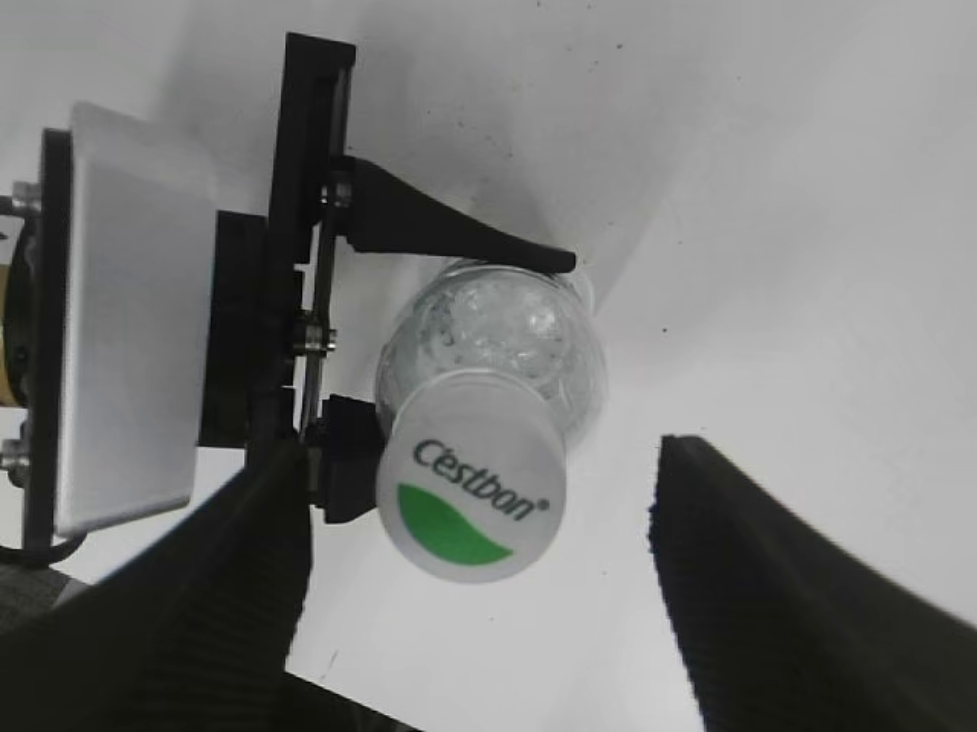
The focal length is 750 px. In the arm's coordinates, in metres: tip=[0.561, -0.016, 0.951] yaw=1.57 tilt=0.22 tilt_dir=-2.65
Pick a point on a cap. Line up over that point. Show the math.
Cap: pixel (470, 494)
Going straight down, the gripper lands at: (485, 495)
Error right in the image ≈ -0.002 m
Error up in the image ≈ 0.001 m
Image right, in the arm's axes = (cos(yaw), sin(yaw)) = (cos(1.57), sin(1.57)) = (0.001, 1.000)
Image up, in the arm's axes = (-sin(yaw), cos(yaw)) = (-1.000, 0.001)
Move = error right × image right + error up × image up = -0.002 × (0.001, 1.000) + 0.001 × (-1.000, 0.001) = (-0.001, -0.002) m
New position = tip + move = (0.561, -0.016) + (-0.001, -0.002) = (0.560, -0.018) m
Length of the move = √((-0.001)² + (-0.002)²) = 0.002 m
Lined up before the move (within 0.02 m)? 0.002 < 0.02, so yes
